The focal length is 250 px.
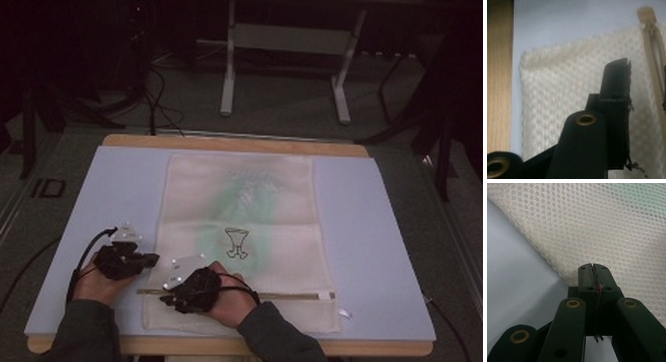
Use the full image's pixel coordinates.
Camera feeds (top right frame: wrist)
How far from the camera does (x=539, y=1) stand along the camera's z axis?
17.1cm

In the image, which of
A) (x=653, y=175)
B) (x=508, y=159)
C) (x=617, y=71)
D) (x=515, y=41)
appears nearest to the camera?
(x=508, y=159)

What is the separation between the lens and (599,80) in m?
0.133

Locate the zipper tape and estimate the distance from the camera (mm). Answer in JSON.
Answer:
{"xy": [657, 75], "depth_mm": 130}

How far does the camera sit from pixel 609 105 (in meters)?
0.075

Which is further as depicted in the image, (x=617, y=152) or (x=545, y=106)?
(x=545, y=106)

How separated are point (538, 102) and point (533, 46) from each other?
42mm

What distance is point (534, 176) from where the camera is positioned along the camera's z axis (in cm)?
6.5

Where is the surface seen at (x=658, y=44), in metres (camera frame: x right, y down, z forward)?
(0.046, -0.025, 0.136)

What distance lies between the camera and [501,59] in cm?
17.8

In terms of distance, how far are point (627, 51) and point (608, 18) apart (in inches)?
1.31

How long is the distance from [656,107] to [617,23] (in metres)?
0.061

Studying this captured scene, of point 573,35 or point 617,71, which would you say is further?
point 573,35

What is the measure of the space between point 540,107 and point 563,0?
0.078m

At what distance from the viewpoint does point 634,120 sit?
0.410 ft

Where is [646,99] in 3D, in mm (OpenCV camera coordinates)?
(36, 5, 127)

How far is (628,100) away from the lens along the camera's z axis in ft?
0.252

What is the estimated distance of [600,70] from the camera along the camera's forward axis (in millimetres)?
136
